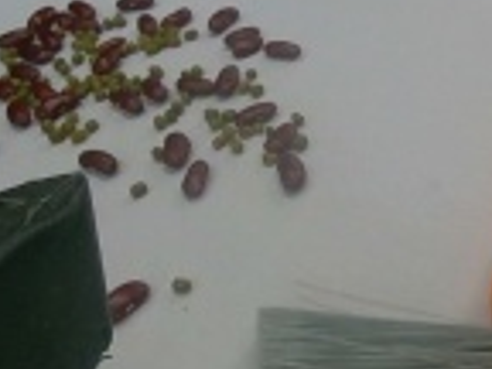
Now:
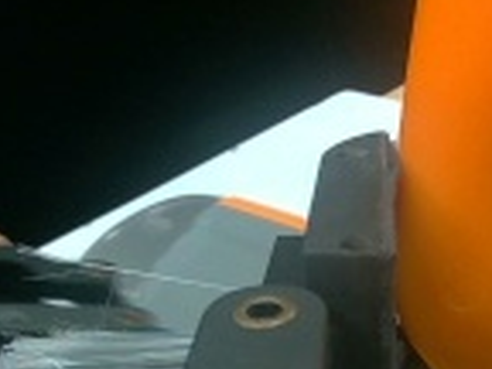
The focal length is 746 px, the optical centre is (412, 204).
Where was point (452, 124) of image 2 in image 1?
moved
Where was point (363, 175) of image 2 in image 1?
moved
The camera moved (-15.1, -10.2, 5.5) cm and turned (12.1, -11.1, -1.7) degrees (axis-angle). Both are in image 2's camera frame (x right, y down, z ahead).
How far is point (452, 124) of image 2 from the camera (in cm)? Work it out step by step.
Same point in image 1: it moved, so can't triangulate
Depth by eye ≈ 8.7 cm
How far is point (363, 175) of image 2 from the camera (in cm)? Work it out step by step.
Same point in image 1: it moved, so can't triangulate
Depth by eye ≈ 9.2 cm
